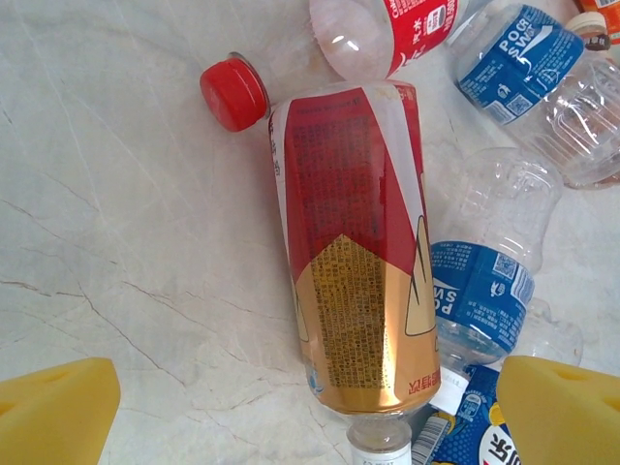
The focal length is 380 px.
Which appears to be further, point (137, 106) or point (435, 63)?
point (435, 63)

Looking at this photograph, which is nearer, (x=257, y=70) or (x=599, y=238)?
(x=257, y=70)

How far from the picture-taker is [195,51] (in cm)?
18.6

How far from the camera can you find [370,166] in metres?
0.149

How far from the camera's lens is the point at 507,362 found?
9.0 cm

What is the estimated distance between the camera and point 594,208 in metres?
0.389

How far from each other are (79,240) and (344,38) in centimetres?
14.9

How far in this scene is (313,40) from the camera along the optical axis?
221mm

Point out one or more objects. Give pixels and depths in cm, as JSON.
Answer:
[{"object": "red-labelled bottle", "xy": [383, 33], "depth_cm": 17.2}]

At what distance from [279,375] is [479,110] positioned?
0.249 meters

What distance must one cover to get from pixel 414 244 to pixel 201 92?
12.5 centimetres

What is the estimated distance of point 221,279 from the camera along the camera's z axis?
0.611ft

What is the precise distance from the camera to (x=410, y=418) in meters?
0.242

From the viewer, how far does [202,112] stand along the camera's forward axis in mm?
186

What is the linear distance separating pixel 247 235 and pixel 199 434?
97 mm

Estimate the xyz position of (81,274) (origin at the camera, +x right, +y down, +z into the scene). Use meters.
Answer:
(-0.092, 0.017, 0.156)

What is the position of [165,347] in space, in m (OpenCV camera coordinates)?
(-0.063, 0.051, 0.171)

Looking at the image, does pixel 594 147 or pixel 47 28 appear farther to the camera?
pixel 594 147
